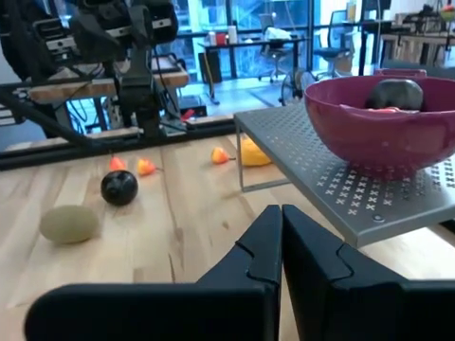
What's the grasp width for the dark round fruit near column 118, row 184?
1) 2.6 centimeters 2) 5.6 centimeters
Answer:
2
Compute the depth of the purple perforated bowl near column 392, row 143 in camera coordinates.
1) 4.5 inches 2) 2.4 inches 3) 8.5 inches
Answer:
3
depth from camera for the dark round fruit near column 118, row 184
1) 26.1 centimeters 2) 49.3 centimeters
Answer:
2
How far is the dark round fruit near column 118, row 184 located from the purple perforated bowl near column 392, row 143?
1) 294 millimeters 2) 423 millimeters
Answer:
2
